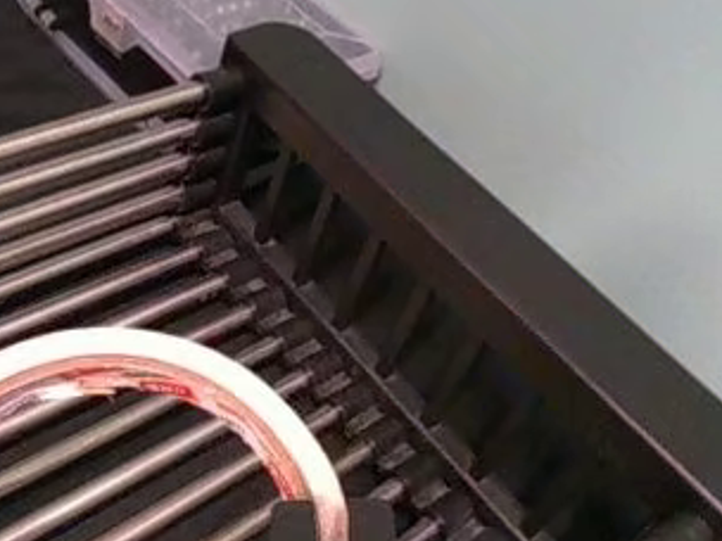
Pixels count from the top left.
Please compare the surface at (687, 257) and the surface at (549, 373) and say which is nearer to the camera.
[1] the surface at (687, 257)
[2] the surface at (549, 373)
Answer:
2
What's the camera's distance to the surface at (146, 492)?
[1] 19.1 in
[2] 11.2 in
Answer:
2
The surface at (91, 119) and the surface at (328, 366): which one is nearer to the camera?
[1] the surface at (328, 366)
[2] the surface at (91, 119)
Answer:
2
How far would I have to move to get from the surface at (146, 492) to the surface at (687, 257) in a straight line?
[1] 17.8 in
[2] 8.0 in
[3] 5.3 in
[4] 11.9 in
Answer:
2
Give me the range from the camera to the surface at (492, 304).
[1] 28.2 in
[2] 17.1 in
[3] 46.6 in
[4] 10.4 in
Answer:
4
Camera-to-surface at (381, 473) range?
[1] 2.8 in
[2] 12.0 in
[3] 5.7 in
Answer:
2
